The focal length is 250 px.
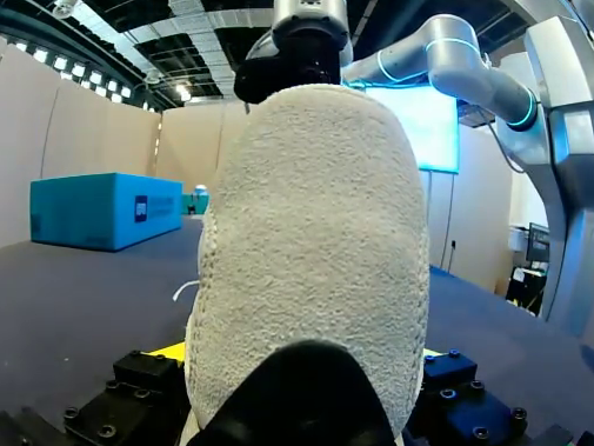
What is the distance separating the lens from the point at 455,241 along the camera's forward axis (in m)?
2.17

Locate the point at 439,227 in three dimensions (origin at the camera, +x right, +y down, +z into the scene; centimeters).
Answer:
(141.7, 2.0, 219.5)

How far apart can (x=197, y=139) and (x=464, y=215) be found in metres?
2.90

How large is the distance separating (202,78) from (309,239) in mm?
6231

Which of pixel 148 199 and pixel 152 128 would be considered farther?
pixel 152 128

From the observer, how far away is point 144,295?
0.699ft

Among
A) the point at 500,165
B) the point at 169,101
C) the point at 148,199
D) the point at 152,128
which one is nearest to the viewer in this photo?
the point at 148,199

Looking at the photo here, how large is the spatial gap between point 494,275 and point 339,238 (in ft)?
10.05

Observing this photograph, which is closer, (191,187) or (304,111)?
(304,111)

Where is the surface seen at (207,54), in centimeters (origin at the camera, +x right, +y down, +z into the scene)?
(-169.5, -329.2, 377.6)

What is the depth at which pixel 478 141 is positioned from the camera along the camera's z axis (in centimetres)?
206.9

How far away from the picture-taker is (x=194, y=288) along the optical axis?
0.844 feet

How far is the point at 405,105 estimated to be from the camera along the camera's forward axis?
1.53 metres

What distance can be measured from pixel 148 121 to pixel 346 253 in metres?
3.07

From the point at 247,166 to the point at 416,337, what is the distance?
0.255ft

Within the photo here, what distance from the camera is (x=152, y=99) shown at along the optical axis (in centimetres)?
492.4

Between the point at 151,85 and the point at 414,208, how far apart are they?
6.68m

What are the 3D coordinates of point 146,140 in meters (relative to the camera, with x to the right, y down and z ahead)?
(-1.691, -0.972, 2.342)

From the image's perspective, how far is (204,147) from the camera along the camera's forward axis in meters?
2.42

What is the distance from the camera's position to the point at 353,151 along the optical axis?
7.9 cm

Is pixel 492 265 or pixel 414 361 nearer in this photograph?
pixel 414 361

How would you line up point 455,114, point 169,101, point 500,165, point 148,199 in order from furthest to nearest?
point 169,101
point 500,165
point 455,114
point 148,199

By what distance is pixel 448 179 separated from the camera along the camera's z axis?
2.15 metres
